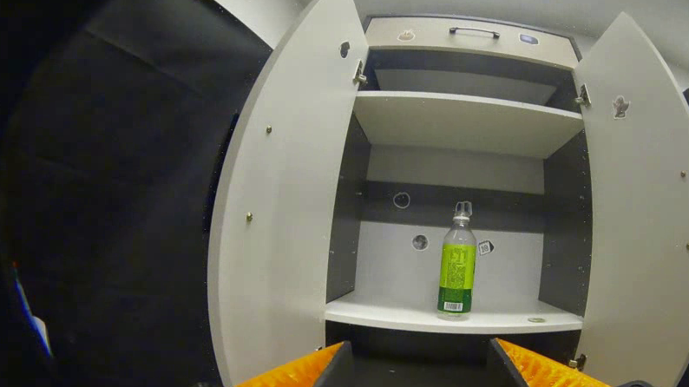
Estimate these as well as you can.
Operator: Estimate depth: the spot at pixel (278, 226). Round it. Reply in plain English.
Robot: Its depth is about 0.27 m.
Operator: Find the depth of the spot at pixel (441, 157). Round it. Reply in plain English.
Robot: That's 0.68 m.
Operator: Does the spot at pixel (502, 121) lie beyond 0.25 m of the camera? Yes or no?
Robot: yes
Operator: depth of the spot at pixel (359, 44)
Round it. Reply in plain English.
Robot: Somewhere near 0.47 m.
